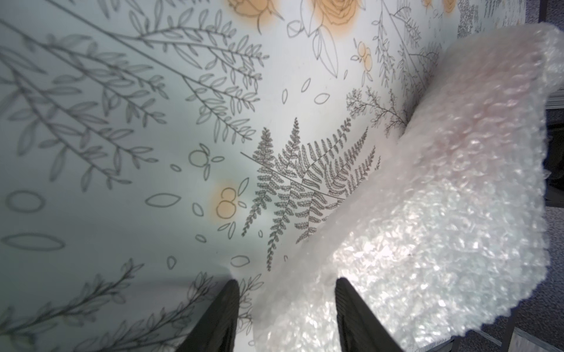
Depth-wise, along the approach, the bubble wrap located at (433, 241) lies in front of the fingers by 3 cm.
Measured left/right from the fingertips, the bubble wrap sits 9 cm to the right.
